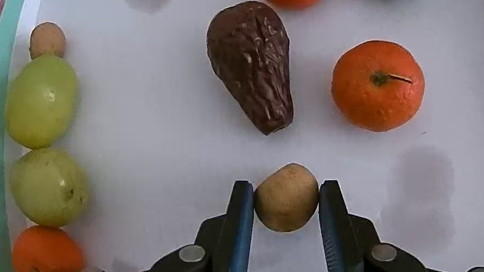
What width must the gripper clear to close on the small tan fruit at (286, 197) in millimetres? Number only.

27

